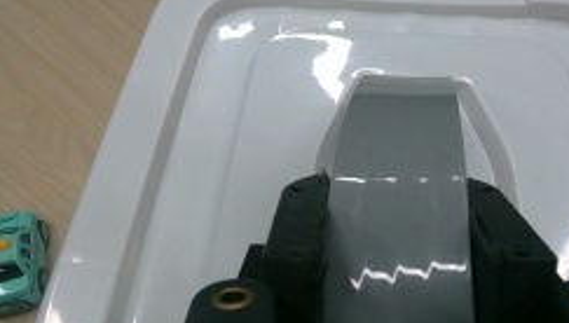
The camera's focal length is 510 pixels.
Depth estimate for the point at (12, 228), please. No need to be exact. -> 33 cm
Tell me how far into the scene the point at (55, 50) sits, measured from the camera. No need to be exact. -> 47 cm
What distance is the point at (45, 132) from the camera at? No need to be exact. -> 41 cm
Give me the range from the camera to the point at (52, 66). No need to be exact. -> 45 cm
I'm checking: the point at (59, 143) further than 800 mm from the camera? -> No
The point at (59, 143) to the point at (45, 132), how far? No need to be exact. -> 2 cm
